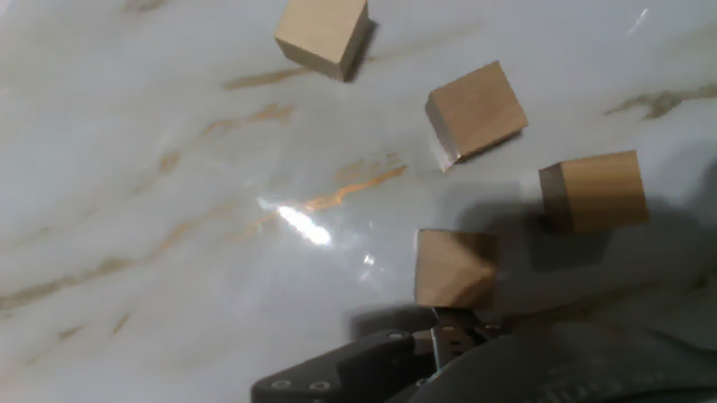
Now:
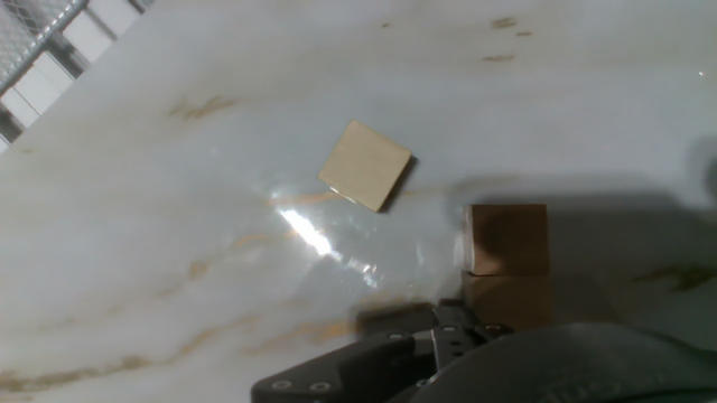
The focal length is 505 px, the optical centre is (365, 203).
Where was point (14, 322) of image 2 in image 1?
out of view
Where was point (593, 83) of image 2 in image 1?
out of view
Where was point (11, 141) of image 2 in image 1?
out of view
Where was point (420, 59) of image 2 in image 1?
out of view
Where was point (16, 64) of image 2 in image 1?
out of view
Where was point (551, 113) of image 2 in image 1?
out of view
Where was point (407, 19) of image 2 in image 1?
out of view
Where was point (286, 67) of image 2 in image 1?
out of view
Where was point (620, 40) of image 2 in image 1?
out of view
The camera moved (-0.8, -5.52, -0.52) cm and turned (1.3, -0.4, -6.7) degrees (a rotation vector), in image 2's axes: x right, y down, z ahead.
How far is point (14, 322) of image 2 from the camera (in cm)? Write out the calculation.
Match in image 1: out of view, so can't triangulate
Depth by eye ~ 24.2 cm
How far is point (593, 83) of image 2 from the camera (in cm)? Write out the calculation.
Match in image 1: out of view, so can't triangulate
Depth by eye ~ 23.7 cm
